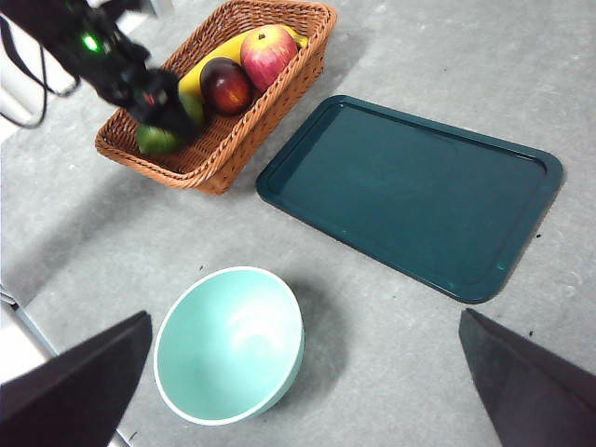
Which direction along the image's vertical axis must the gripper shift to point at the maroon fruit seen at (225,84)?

up

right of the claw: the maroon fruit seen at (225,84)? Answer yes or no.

No

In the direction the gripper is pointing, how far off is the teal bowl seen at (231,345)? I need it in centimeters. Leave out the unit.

20.4

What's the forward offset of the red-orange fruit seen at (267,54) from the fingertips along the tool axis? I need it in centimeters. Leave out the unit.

41.4

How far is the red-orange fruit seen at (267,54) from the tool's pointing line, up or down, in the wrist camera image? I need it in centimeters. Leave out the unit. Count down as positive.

-7.7

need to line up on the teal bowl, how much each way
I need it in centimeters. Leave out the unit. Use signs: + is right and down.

[-6.6, +16.4]

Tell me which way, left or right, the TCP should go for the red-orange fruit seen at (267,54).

left

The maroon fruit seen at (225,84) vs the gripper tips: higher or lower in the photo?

Higher

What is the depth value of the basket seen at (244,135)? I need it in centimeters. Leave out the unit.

43.6

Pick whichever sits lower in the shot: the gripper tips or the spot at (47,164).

The gripper tips

